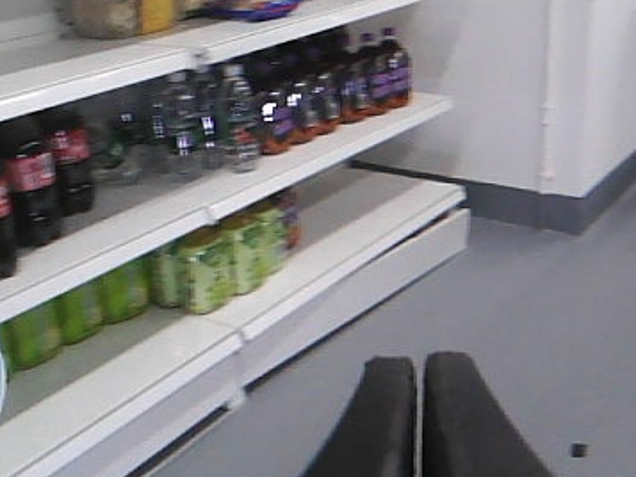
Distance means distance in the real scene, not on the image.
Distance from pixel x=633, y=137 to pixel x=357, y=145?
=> 1.10 metres.
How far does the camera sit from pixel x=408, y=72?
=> 2.21 metres.
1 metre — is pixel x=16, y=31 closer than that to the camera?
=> No.
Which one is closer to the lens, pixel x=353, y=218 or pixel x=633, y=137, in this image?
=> Pixel x=353, y=218.
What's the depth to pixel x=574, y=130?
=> 2.32 metres.
